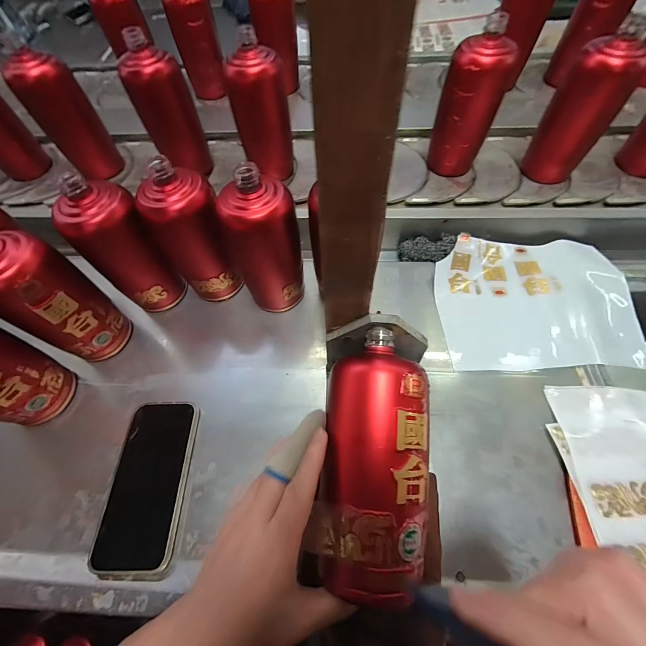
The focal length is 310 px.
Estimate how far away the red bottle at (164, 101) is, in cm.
47.2
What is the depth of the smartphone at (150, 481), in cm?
32.3
